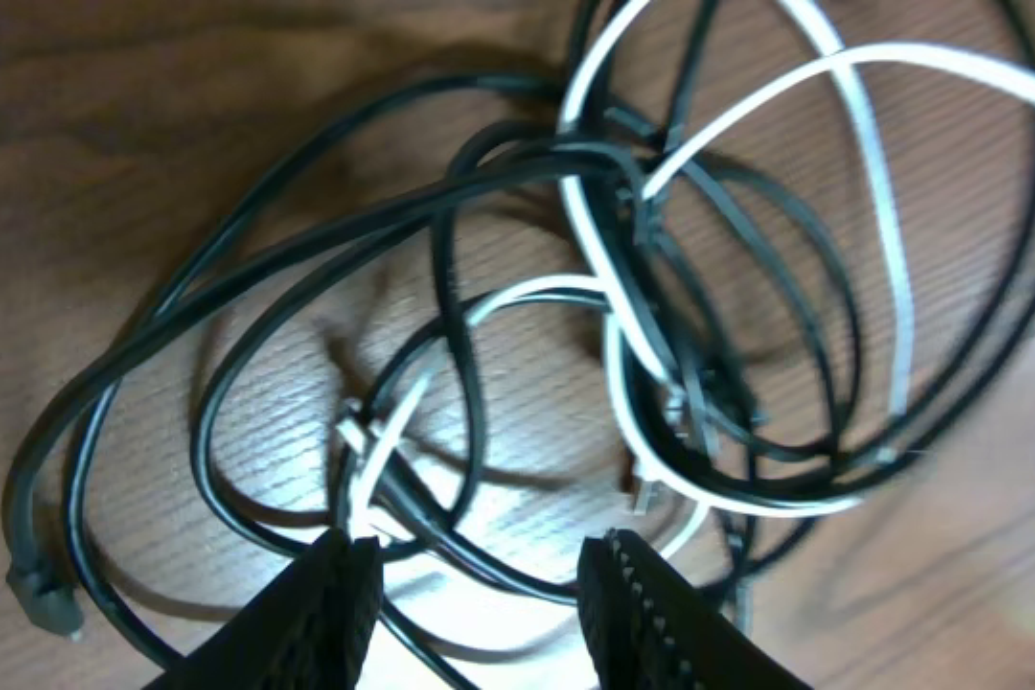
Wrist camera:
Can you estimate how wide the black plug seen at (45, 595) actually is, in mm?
11
